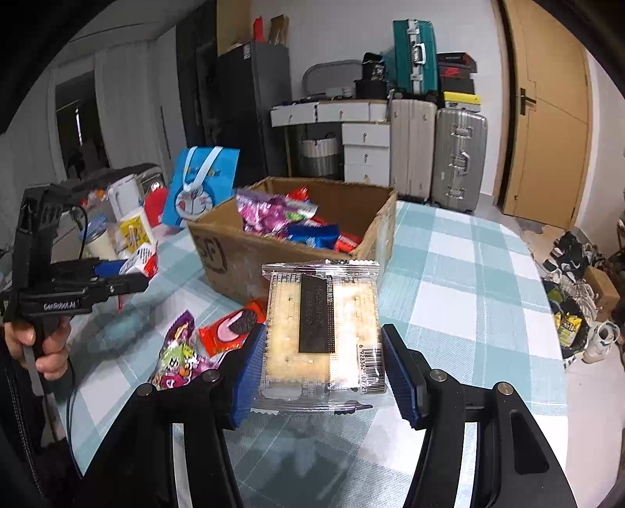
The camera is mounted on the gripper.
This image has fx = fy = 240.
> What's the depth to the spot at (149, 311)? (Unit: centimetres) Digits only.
29.2
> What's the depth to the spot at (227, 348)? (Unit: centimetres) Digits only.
21.5
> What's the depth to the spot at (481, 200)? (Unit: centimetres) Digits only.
219.5
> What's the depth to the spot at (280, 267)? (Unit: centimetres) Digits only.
13.9
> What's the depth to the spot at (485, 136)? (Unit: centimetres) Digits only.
143.9
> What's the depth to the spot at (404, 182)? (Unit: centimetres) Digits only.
201.8
